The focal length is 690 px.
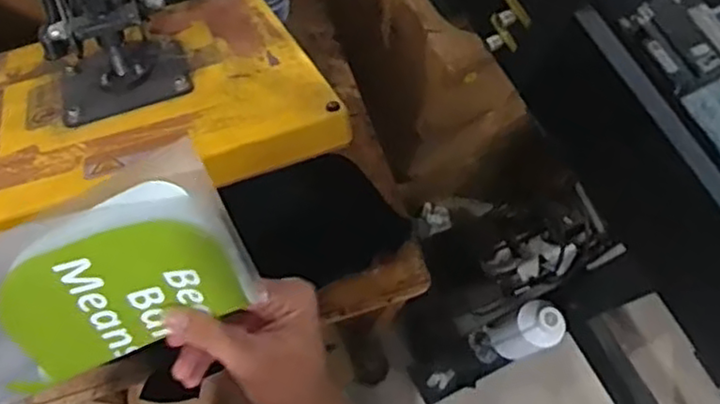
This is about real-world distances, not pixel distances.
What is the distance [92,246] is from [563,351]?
1.276 m

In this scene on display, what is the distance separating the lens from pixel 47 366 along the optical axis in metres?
0.442

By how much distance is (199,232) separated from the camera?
417 millimetres

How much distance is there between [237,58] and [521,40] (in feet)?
1.043

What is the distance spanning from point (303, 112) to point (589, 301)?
808 mm

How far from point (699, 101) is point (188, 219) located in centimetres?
68.6

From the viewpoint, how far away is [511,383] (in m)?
1.509

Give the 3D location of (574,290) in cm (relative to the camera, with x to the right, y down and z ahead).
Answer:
(37.6, 15.4, 127.5)

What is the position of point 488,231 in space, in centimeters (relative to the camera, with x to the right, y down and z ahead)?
(24.7, 5.7, 137.9)

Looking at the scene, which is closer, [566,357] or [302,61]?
[302,61]

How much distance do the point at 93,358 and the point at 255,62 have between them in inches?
14.66

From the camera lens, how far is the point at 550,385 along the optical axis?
4.954ft

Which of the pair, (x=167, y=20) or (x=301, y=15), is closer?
(x=167, y=20)

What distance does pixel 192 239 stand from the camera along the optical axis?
1.384 ft

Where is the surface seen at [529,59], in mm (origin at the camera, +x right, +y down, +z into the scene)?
(189, -161, 787)

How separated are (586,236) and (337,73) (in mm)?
525

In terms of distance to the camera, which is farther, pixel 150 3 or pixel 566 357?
pixel 566 357

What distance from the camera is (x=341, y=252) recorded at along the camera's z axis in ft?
3.109

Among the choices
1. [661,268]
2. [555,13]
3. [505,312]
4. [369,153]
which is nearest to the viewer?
[555,13]

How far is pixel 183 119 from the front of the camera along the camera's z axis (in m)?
0.645

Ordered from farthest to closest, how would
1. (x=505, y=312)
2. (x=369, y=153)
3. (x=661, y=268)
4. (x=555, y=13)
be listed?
(x=505, y=312)
(x=369, y=153)
(x=661, y=268)
(x=555, y=13)

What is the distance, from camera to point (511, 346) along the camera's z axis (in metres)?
1.422

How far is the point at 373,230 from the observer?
0.946 metres
